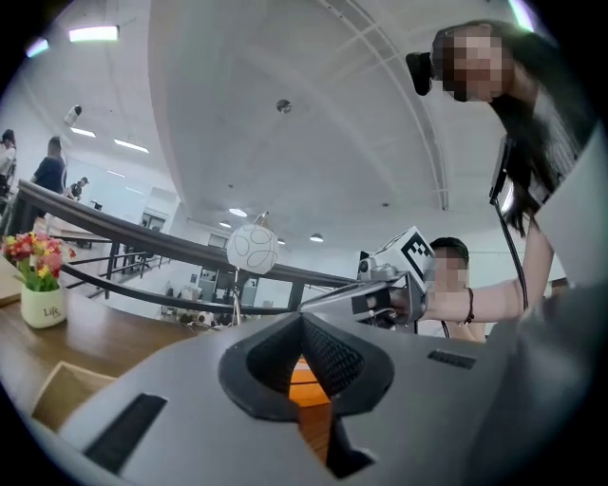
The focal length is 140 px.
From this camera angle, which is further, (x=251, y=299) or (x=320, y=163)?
(x=251, y=299)

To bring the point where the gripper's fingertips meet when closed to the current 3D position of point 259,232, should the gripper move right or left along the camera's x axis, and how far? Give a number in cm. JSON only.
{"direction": "left", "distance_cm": 10.4}

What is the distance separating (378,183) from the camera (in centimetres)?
287.4

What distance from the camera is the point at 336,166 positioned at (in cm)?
271.5

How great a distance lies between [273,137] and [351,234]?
4.06 metres

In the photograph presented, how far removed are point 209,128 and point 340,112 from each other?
224.8 centimetres

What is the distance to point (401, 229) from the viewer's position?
4166mm

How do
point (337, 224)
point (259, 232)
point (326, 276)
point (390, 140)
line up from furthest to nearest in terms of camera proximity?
point (337, 224)
point (390, 140)
point (326, 276)
point (259, 232)

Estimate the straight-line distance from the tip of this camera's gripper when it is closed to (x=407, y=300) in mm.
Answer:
112

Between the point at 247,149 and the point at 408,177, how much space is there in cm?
341.3

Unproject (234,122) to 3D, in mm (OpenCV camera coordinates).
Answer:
(-1213, -2181, 1992)

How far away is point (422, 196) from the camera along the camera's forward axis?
2777mm

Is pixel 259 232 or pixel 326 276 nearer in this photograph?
pixel 259 232

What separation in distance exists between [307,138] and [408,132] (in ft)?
5.76

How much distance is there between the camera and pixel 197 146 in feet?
6.54

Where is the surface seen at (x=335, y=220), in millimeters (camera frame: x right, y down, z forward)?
(1102, -734, 4508)

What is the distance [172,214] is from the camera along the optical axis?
336.1 centimetres

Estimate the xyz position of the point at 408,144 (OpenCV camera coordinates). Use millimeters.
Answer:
(1885, -1754, 1894)

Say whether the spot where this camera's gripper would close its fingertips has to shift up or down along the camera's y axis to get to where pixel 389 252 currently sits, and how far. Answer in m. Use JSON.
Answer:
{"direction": "up", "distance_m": 0.043}

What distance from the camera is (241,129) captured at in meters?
2.12

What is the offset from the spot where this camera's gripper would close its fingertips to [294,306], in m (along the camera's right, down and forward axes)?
(-0.048, 0.284, 0.622)

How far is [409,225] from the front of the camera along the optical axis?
3.88 m

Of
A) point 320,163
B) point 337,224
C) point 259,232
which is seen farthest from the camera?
point 337,224

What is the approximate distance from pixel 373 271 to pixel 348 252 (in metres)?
6.07

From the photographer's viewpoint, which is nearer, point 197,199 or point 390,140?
point 390,140

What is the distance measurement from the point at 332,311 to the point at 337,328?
0.07 metres

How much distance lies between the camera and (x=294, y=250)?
7.22 m
